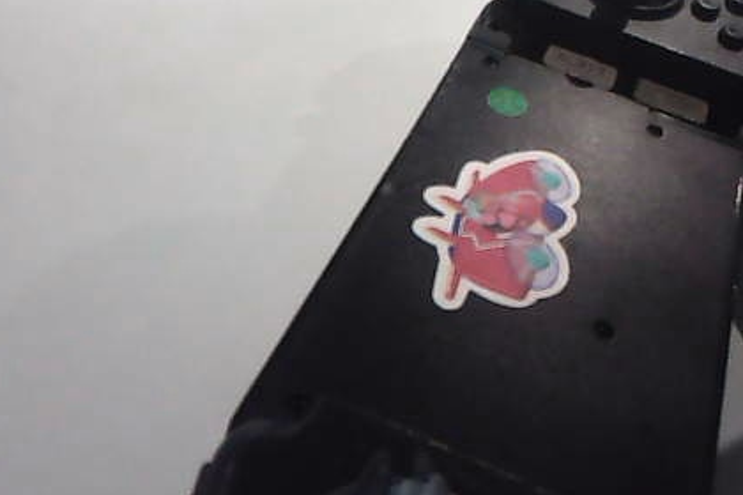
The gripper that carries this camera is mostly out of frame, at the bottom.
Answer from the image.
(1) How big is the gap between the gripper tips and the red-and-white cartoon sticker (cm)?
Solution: 8.0cm
